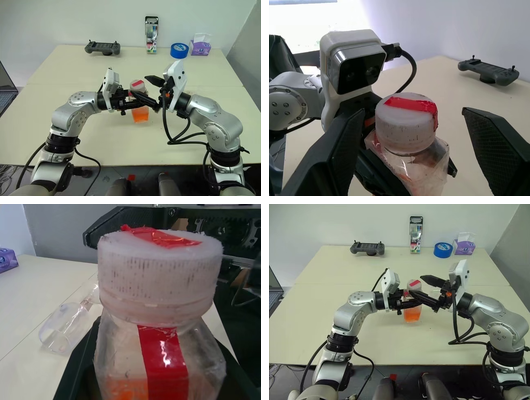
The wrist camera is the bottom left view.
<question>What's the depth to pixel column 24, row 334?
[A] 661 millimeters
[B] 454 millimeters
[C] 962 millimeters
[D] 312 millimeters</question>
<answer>[D]</answer>
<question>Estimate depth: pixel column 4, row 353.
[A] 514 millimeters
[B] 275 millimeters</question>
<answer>[B]</answer>
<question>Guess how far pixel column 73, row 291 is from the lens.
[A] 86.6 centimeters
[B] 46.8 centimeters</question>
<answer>[B]</answer>
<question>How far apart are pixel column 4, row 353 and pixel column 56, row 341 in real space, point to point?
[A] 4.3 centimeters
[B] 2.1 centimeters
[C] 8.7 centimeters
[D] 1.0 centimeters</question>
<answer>[C]</answer>
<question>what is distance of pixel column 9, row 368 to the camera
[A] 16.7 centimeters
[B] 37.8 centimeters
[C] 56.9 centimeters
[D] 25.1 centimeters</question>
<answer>[D]</answer>
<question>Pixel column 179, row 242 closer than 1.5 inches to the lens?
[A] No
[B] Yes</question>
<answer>[A]</answer>
